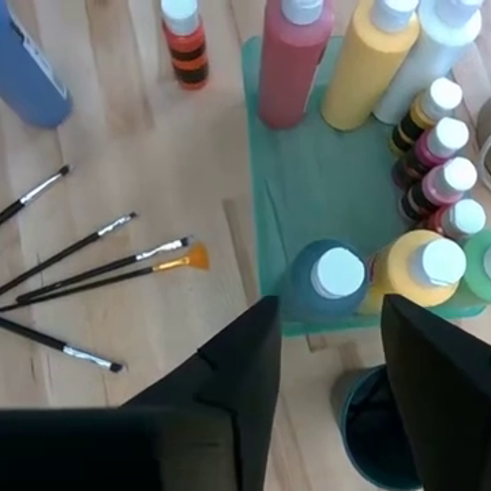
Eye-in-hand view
Query: Would the paintbrush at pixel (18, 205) be left of centre in a horizontally flipped copy of this image?
Result: no
Query: When packing items in order from the camera's right side to its left side, would the gripper be packed before the paintbrush?
Result: yes
